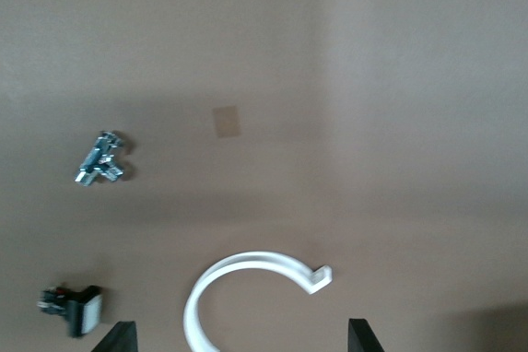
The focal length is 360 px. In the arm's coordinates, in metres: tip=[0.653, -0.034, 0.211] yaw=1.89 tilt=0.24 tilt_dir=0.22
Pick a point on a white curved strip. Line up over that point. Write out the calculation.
White curved strip: at (312, 280)
Spot straight below the gripper: (261, 184)
Gap right in the picture: about 0.052 m
Gap up in the picture: about -0.106 m
Picture right, in the arm's axes = (cos(yaw), sin(yaw)) = (cos(1.89), sin(1.89)) = (-0.314, 0.949)
Picture up, in the arm's axes = (-sin(yaw), cos(yaw)) = (-0.949, -0.314)
Move = gap right * picture right + gap up * picture up = 0.052 * (-0.314, 0.949) + (-0.106) * (-0.949, -0.314) = (0.084, 0.083) m
New position = tip + move = (0.653, -0.034) + (0.084, 0.083) = (0.737, 0.049) m
Length of the move = sqrt(0.084^2 + 0.083^2) = 0.118 m
Lined up already (within 0.02 m)? 0.118 >= 0.02, so no
